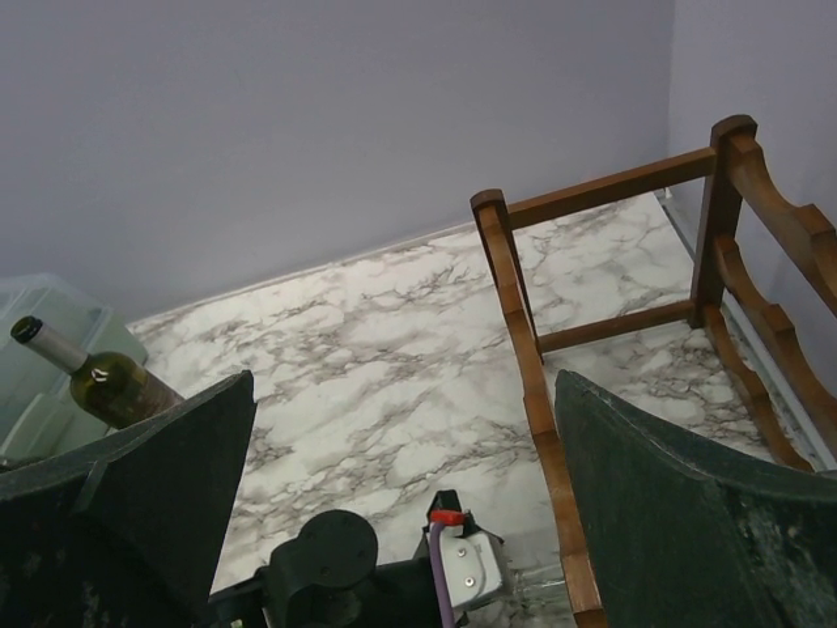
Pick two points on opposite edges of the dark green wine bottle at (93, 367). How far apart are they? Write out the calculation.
True span ≈ 6.0 cm
Endpoints: (73, 397), (105, 352)
Apparent span = √((105 − 73)² + (397 − 352)²) = 55 px
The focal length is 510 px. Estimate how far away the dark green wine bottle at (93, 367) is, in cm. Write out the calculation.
Depth = focal length × true span ÷ apparent span = 510 × 6.0 ÷ 55 = 55.6 cm
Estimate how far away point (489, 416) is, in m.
0.615
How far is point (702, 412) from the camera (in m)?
0.540
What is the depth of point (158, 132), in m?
0.692
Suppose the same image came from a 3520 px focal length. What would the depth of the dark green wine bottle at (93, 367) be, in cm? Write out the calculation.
Depth = focal length × true span ÷ apparent span = 3520 × 6.0 ÷ 55 = 384.0 cm
